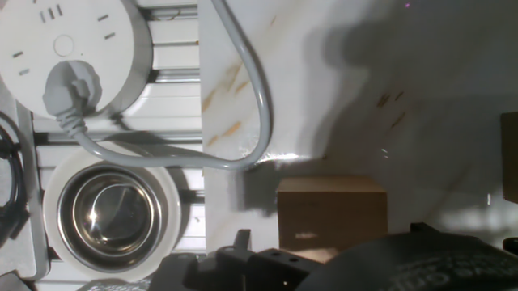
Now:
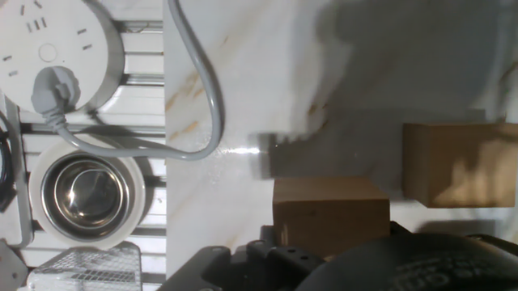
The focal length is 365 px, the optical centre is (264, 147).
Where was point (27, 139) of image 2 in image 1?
[41, 151]
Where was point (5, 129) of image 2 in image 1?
[16, 140]
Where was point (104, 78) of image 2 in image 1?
[130, 73]
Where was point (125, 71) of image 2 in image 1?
[154, 66]
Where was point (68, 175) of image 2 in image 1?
[88, 191]
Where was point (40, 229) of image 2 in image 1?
[57, 258]
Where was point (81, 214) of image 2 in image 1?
[104, 239]
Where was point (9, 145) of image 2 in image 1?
[21, 159]
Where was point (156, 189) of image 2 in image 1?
[193, 206]
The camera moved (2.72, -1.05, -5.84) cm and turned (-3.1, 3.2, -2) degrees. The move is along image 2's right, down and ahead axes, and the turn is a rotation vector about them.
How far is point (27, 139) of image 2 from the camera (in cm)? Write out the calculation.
In image 1: (41, 151)
Lens distortion: small
Without the rotation = (41, 151) rotated by (3.1, -3.2, 2) degrees = (12, 123)
Disparity in y = 123 - 139 = -16 px
Pixels from centre = 123 - 147 = -24 px
Depth = (focal length × move down - pixels from centre × move ahead) / disparity = (365 × (-1.05) - (-24) × (-5.84)) / (-16) = (-383.25 - 140.16) / (-16) = -523.41 / (-16) = 32.7 cm
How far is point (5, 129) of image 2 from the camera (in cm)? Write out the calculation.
In image 1: (16, 140)
Lens distortion: small
Without the rotation = (16, 140) rotated by (3.1, -3.2, 2) degrees = (-15, 110)
Disparity in x = -15 - 5 = -20 px
Pixels from centre = -15 - 264 = -279 px
Depth = (focal length × move right - pixels from centre × move ahead) / disparity = (365 × 2.72 - (-279) × (-5.84)) / (-20) = (992.8 - 1629.36) / (-20) = -636.56 / (-20) = 31.8 cm
